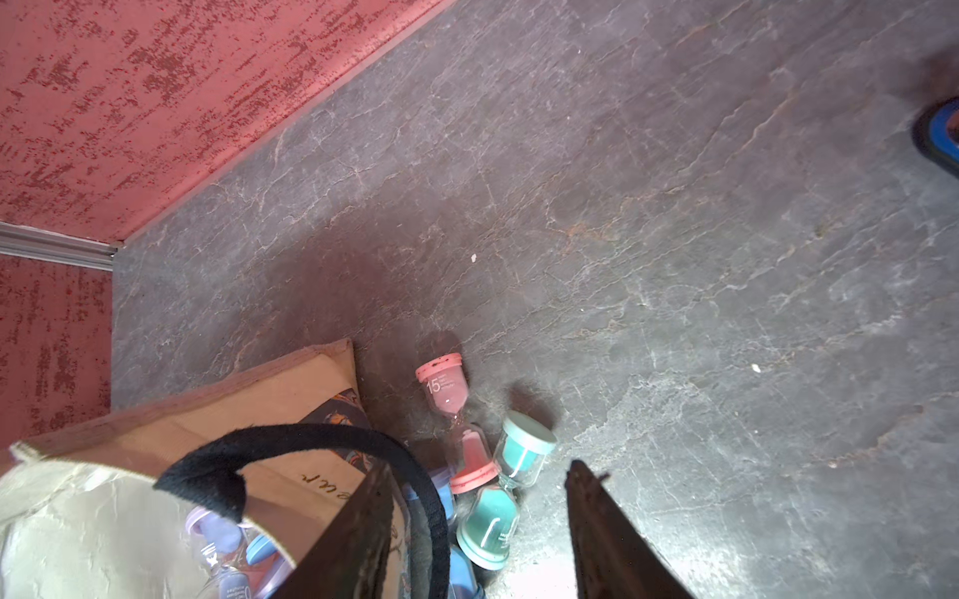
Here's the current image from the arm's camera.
<question>Suppose the photo is turned upside down. Does the pink hourglass at (449, 397) end up nearer the top than the teal hourglass at (496, 510)?</question>
<answer>No</answer>
<question>In OpenGL-style texture coordinates with v = 0 at the bottom of the image, which has the smaller v, the teal hourglass at (496, 510) or the pink hourglass at (449, 397)?</question>
<answer>The teal hourglass</answer>
